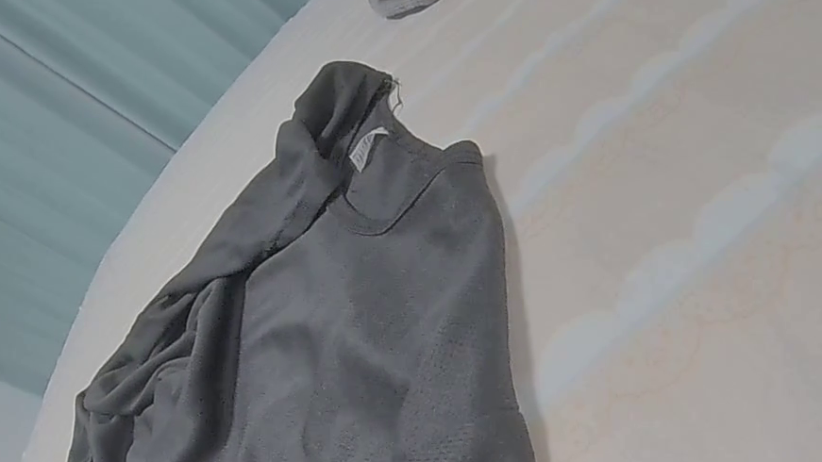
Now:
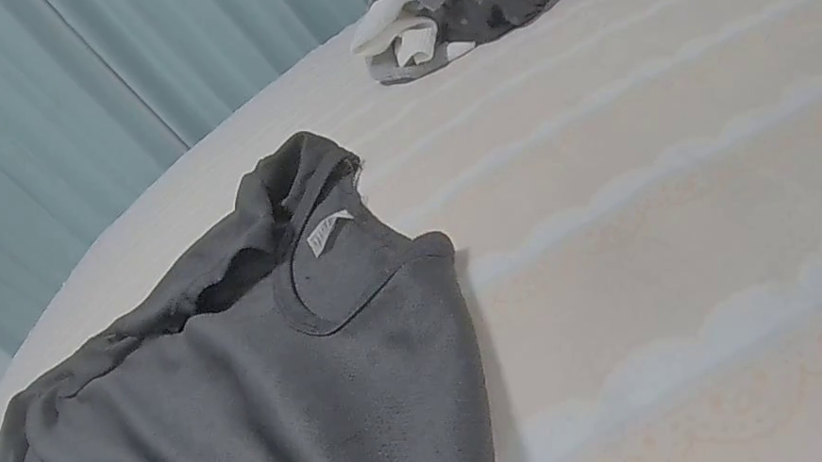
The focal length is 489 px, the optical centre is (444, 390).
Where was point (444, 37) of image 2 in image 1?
out of view
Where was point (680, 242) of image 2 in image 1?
[777, 54]
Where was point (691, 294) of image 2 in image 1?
[805, 86]
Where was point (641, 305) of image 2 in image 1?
[765, 102]
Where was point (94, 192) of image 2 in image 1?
[91, 216]
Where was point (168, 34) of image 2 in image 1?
[134, 44]
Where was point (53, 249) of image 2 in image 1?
[61, 281]
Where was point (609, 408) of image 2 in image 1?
[774, 177]
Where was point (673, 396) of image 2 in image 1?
out of view
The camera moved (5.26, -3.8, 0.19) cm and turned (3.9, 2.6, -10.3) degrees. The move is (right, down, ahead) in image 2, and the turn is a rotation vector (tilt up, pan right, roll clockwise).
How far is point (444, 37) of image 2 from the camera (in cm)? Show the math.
Match in image 1: out of view, so can't triangulate
Depth ~ 35.2 cm
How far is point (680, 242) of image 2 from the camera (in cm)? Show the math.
Match in image 1: (777, 54)
Lens distortion: too large to triangulate
Depth ~ 13.3 cm
